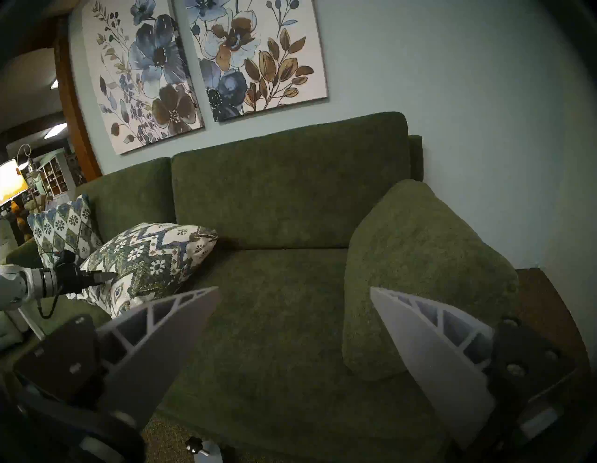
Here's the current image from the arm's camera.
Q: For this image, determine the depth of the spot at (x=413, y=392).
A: 0.34 metres.
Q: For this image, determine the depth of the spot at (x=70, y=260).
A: 0.49 metres.
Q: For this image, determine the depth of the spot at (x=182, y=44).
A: 1.01 metres.
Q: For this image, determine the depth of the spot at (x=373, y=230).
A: 0.54 metres.
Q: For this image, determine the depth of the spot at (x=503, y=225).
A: 1.07 metres.
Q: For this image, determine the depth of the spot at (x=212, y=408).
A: 0.42 metres.
